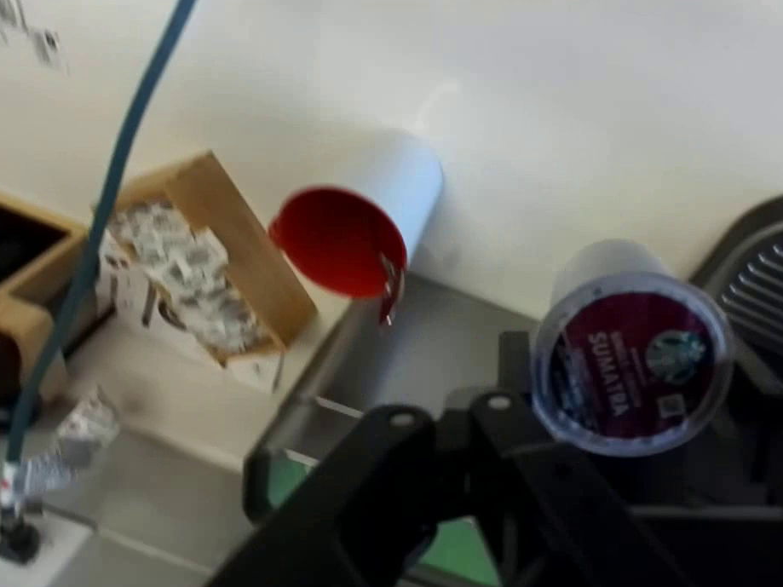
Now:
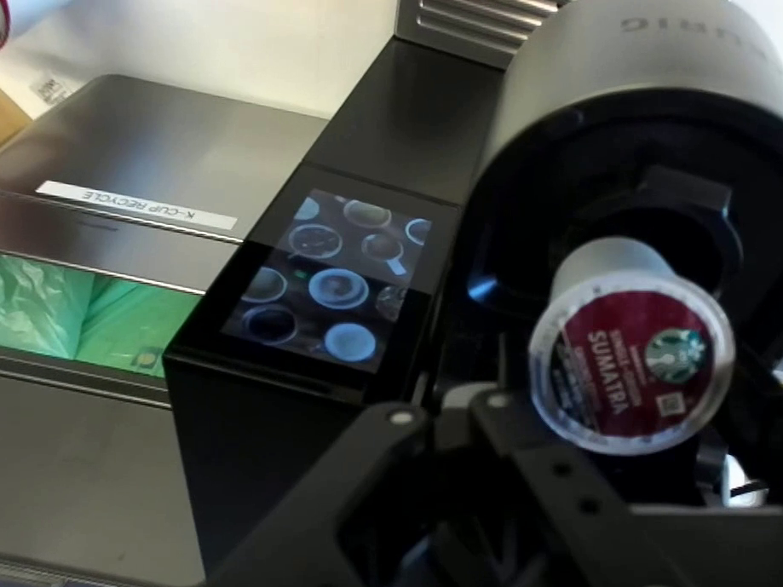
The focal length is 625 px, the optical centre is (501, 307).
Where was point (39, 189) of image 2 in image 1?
hidden
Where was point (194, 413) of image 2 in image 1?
out of view
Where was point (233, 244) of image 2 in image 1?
hidden
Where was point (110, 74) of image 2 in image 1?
hidden
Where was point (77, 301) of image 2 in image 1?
hidden
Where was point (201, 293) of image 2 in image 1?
hidden
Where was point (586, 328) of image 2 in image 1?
moved
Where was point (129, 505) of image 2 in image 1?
out of view
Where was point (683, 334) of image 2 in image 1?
moved
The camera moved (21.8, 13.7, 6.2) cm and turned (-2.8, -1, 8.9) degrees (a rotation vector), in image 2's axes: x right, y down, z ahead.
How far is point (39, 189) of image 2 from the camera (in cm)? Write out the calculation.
Same point in image 1: hidden, so can't triangulate
Depth by eye ≈ 38.2 cm
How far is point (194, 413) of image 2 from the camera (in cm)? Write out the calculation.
Same point in image 1: out of view, so can't triangulate
Depth by eye ≈ 22.2 cm
